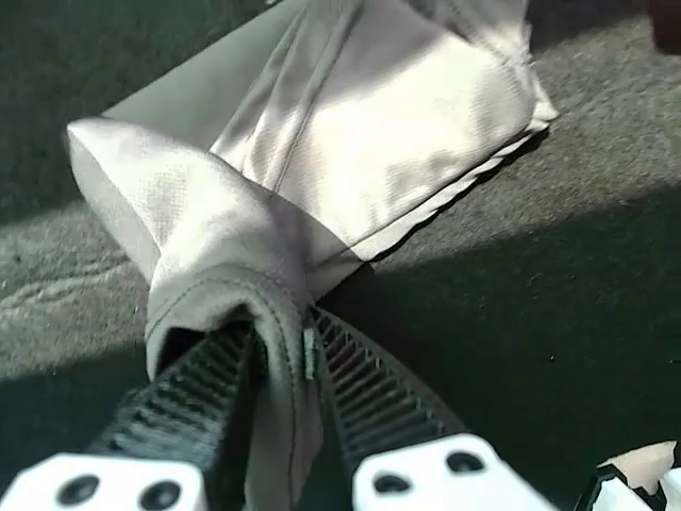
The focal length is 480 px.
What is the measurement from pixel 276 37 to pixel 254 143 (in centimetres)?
4.6

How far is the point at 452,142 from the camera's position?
21.7cm

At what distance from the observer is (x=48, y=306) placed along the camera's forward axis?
0.236 metres

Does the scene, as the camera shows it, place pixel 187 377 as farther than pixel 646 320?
No

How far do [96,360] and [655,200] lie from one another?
0.916 ft

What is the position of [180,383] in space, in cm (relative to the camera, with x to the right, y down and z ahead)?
(-3.0, 2.7, 9.7)

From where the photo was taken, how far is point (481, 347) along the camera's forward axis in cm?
24.2

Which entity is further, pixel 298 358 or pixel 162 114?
pixel 162 114

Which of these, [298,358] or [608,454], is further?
[608,454]

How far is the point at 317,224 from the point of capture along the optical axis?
22.3 centimetres

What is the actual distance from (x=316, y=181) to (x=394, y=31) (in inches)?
2.89

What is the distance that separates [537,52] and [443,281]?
111 millimetres

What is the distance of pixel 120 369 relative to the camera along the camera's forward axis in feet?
0.793

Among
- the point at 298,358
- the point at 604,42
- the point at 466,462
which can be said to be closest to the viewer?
the point at 466,462

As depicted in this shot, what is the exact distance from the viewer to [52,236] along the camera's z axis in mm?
229

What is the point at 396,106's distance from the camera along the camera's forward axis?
219 millimetres

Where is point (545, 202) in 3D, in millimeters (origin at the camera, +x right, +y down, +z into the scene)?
(101, -21, 228)

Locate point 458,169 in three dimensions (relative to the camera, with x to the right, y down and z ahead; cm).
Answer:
(5.9, -3.6, 22.1)

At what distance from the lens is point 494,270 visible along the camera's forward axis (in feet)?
0.770

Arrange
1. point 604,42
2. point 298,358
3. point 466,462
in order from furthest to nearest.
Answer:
point 604,42
point 298,358
point 466,462

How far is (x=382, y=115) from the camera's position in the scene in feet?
0.719

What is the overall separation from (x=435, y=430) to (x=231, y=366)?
45mm

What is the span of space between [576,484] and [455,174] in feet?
0.579
